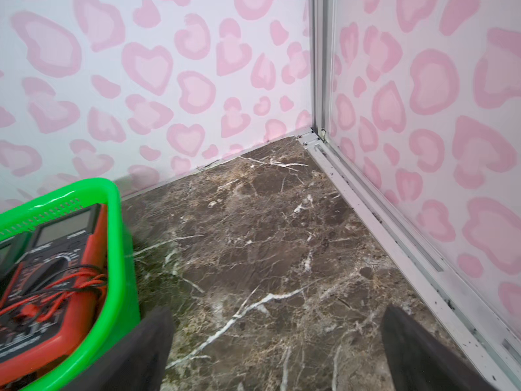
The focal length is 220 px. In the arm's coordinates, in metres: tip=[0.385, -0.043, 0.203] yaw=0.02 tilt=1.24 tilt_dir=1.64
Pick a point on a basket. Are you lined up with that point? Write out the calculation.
Basket: pixel (113, 214)
Spot straight below the gripper: (304, 382)
Error right in the picture ≈ -0.227 m
Error up in the picture ≈ 0.150 m
Picture right, in the arm's axes = (cos(yaw), sin(yaw)) = (cos(0.02), sin(0.02)) = (1.000, 0.020)
Picture up, in the arm's axes = (-sin(yaw), cos(yaw)) = (-0.020, 1.000)
Move = error right × picture right + error up × picture up = -0.227 × (1.000, 0.020) + 0.150 × (-0.020, 1.000) = (-0.230, 0.145) m
New position = tip + move = (0.385, -0.043) + (-0.230, 0.145) = (0.155, 0.102) m
Length of the move = √((-0.230)² + 0.145²) = 0.272 m
Lined up (within 0.02 m)? 0.272 ≥ 0.02, so no
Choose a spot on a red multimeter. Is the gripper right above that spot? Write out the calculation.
Red multimeter: pixel (40, 286)
Spot straight below the gripper: (304, 382)
Error right in the picture ≈ -0.252 m
Error up in the picture ≈ 0.060 m
Picture right, in the arm's axes = (cos(yaw), sin(yaw)) = (cos(0.02), sin(0.02)) = (1.000, 0.020)
Picture up, in the arm's axes = (-sin(yaw), cos(yaw)) = (-0.020, 1.000)
Move = error right × picture right + error up × picture up = -0.252 × (1.000, 0.020) + 0.060 × (-0.020, 1.000) = (-0.253, 0.055) m
New position = tip + move = (0.385, -0.043) + (-0.253, 0.055) = (0.132, 0.012) m
Length of the move = √((-0.253)² + 0.055²) = 0.259 m
Lined up (within 0.02 m)? 0.259 ≥ 0.02, so no
